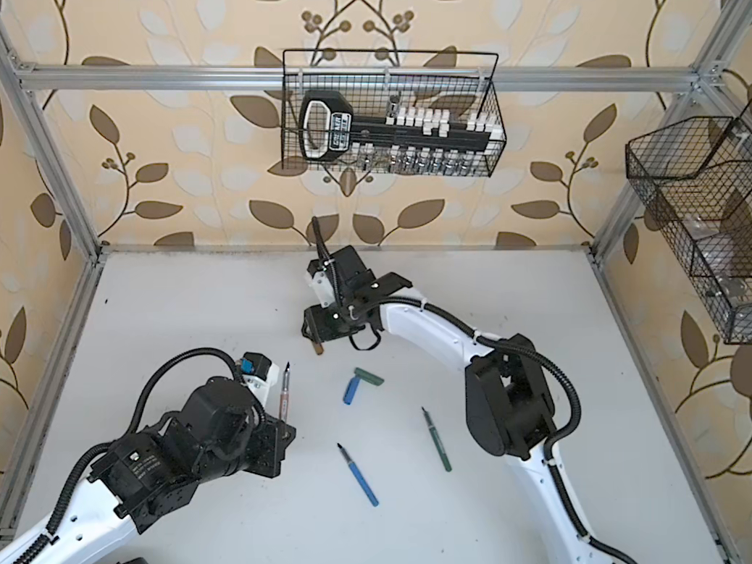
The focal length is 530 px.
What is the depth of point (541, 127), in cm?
102.3
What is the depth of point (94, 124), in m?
1.02
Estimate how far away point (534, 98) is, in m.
0.98
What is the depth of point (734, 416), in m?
0.87
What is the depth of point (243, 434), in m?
0.57
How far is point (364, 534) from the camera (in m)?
0.84
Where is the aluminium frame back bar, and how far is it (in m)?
(26, 77), 0.930 m
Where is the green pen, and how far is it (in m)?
(448, 467), 0.899 m
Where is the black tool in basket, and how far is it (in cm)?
(329, 127), 84.6 cm
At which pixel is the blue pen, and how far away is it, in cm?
(359, 476), 88.9 cm
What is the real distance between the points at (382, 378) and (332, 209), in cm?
40.1
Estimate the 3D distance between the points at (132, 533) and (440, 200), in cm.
90.9
